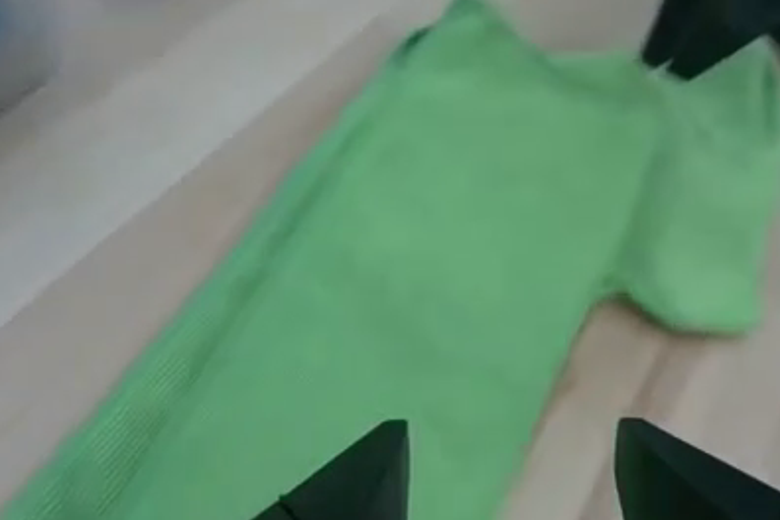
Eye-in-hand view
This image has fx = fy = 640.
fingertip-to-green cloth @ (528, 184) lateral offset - Right by 2.6 centimeters.
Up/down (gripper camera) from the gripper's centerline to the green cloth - Up.
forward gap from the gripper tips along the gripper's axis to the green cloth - 24.3 centimeters.
